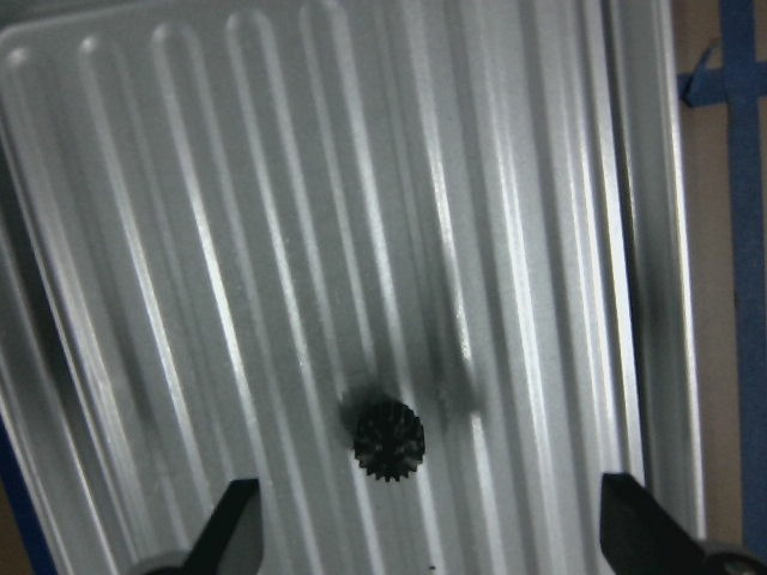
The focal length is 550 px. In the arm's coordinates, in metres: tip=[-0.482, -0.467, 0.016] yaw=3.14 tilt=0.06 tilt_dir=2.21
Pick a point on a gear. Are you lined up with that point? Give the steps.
Gear: at (390, 448)
Where the gripper would land: (422, 463)
Gap right in the picture ≈ -0.010 m
Gap up in the picture ≈ 0.011 m
Picture right, in the arm's axes = (cos(yaw), sin(yaw)) = (cos(3.14), sin(3.14)) = (-1.000, 0.002)
Picture up, in the arm's axes = (-sin(yaw), cos(yaw)) = (-0.002, -1.000)
Move = gap right × picture right + gap up × picture up = -0.010 × (-1.000, 0.002) + 0.011 × (-0.002, -1.000) = (0.010, -0.011) m
Goal = tip + move = (-0.482, -0.467) + (0.010, -0.011) = (-0.472, -0.478) m
Length of the move = √(0.010² + (-0.011)²) = 0.015 m
Lined up (within 0.02 m)? 0.015 < 0.02, so yes
